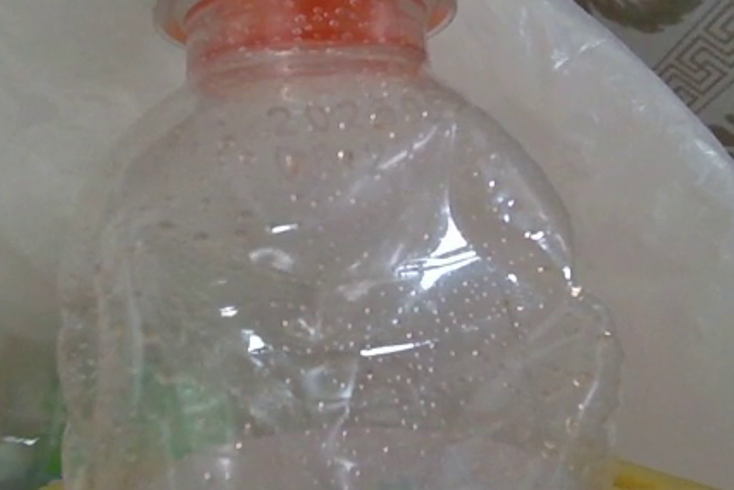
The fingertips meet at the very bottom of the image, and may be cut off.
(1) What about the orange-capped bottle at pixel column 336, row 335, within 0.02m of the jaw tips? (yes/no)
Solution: no
